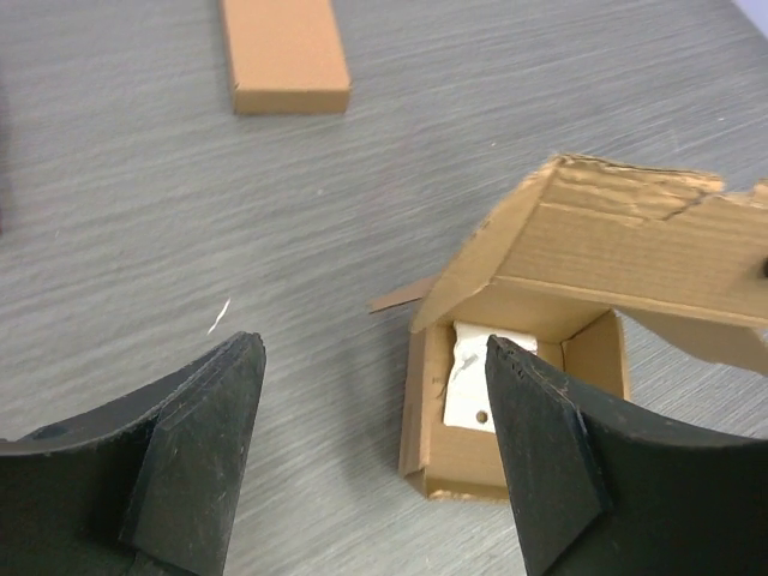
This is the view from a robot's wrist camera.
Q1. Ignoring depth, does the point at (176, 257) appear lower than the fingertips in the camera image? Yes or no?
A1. No.

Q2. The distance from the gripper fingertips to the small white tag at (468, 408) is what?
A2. Measured at the fingertips, my distance to the small white tag at (468, 408) is 16.2 cm.

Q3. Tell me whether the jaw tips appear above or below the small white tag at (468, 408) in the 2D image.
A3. In the 2D image, the jaw tips are above the small white tag at (468, 408).

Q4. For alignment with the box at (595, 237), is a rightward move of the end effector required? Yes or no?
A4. Yes.

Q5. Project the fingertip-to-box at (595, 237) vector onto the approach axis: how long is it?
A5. The forward distance from the fingertips along the gripper's pointing direction to the box at (595, 237) is 1.8 cm.

